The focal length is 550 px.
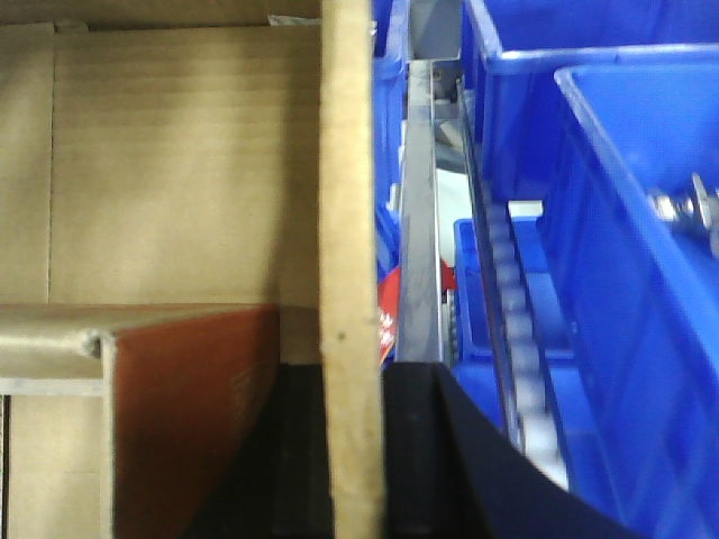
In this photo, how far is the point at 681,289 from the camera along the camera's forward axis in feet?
0.924

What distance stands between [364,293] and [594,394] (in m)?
0.391

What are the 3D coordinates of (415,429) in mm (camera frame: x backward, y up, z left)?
(-93, -30, -9)

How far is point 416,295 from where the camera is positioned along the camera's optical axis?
53.7 centimetres

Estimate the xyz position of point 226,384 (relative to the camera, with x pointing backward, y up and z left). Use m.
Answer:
(-0.163, -0.039, 0.039)

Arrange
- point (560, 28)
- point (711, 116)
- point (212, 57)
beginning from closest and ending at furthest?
point (212, 57) < point (711, 116) < point (560, 28)

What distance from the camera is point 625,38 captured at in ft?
2.768

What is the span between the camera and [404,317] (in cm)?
51.1

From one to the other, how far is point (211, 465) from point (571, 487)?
33.5cm

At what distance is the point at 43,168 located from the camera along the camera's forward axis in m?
0.279

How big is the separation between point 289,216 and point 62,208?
114 mm

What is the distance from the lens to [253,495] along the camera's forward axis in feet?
0.253

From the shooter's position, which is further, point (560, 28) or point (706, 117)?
point (560, 28)

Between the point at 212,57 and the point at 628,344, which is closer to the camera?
the point at 212,57

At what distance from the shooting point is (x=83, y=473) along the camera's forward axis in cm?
24.9

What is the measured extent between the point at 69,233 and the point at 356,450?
0.806 ft

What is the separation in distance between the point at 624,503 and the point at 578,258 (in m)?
0.192

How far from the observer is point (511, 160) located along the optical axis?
61.8cm

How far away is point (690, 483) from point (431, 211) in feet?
1.369

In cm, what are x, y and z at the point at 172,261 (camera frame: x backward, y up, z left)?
(-26.7, -0.5, 8.9)

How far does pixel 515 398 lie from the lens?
0.458 meters

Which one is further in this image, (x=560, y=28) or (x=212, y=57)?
(x=560, y=28)

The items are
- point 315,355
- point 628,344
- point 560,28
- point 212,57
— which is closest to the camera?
point 315,355
